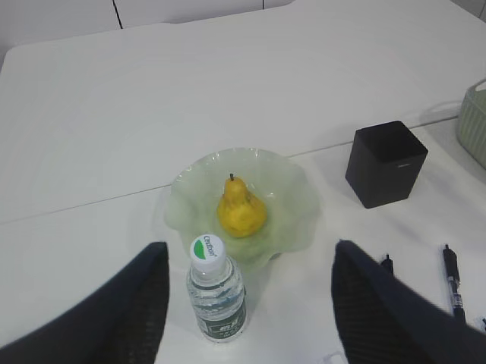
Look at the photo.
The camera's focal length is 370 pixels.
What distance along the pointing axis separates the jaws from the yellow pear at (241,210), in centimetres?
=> 35.7
